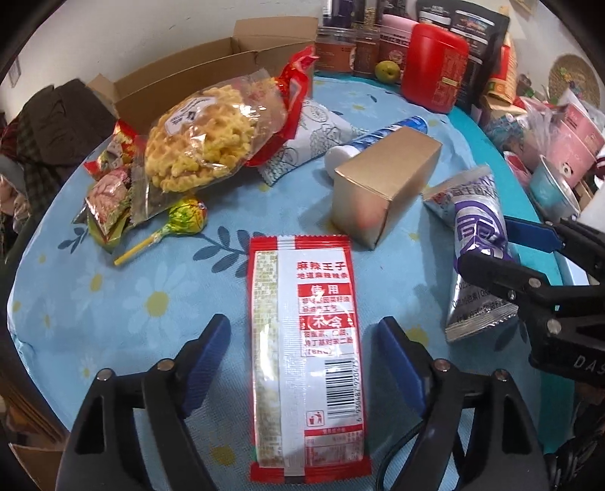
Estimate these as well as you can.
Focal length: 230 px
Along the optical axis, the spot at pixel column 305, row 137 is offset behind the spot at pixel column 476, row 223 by 5.7 centimetres.
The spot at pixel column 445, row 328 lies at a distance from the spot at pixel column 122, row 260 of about 21.5 centimetres.
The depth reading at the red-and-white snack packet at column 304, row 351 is 10.3 centimetres.
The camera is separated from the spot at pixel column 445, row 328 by 11.4 centimetres.
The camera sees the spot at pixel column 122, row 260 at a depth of 12.8 centimetres.
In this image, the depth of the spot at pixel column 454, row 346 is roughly 10.7 centimetres.
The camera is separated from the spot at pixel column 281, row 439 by 8.0 centimetres.
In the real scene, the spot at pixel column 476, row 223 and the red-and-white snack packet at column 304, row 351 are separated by 12.1 centimetres, point to point.
